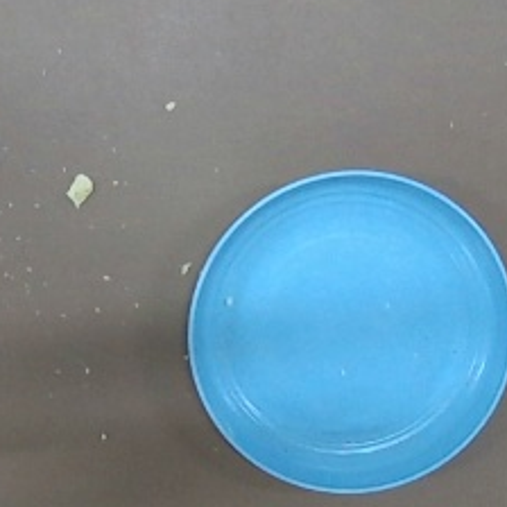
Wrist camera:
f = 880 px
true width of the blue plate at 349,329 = 20.0 cm
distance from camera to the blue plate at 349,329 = 54.8 cm
